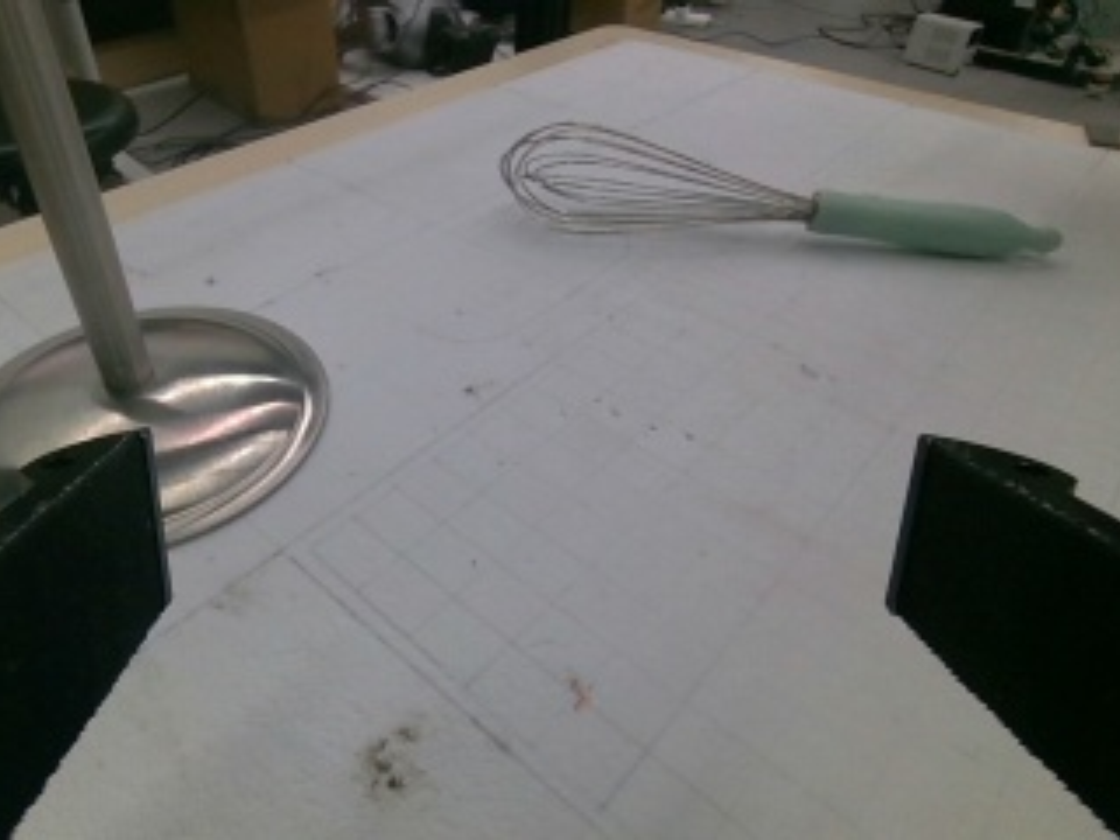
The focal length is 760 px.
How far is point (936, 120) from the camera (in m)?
0.554
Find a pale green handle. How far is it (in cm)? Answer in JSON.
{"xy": [922, 225], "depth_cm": 38.9}
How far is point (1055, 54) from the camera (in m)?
2.380
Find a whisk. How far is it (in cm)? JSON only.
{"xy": [593, 180], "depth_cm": 47.2}
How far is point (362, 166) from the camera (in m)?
0.486
